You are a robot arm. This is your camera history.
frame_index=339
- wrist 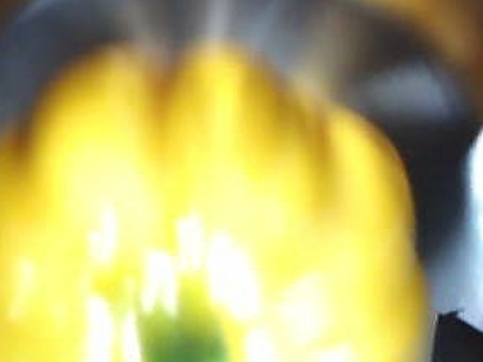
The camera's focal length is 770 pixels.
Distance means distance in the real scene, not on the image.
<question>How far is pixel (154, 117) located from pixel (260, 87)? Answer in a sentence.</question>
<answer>The distance from pixel (154, 117) to pixel (260, 87) is 1.4 centimetres.</answer>
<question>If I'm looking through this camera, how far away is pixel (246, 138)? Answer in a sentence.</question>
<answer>Pixel (246, 138) is at a depth of 9.5 centimetres.</answer>
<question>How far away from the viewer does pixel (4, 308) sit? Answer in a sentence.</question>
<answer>Judging by eye, pixel (4, 308) is 9.8 centimetres from the camera.</answer>
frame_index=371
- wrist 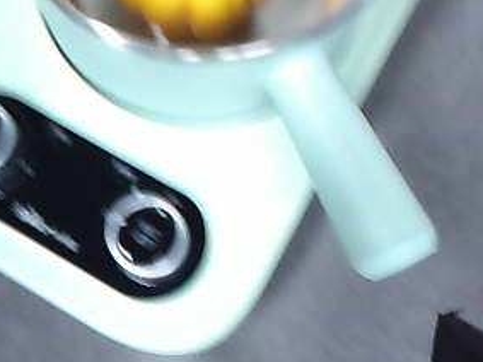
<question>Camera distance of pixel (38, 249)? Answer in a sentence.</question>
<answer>From the lens, pixel (38, 249) is about 32.6 centimetres away.</answer>
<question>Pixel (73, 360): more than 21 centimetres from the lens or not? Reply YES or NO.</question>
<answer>YES</answer>
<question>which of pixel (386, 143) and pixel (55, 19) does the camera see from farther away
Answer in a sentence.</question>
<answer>As for pixel (386, 143) and pixel (55, 19), the farther away is pixel (386, 143).</answer>
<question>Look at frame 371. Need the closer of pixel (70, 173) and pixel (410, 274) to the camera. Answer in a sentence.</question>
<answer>In the comparison between pixel (70, 173) and pixel (410, 274), the closer to the camera is pixel (70, 173).</answer>
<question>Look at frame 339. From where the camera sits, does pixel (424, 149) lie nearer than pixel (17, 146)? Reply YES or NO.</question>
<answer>NO</answer>
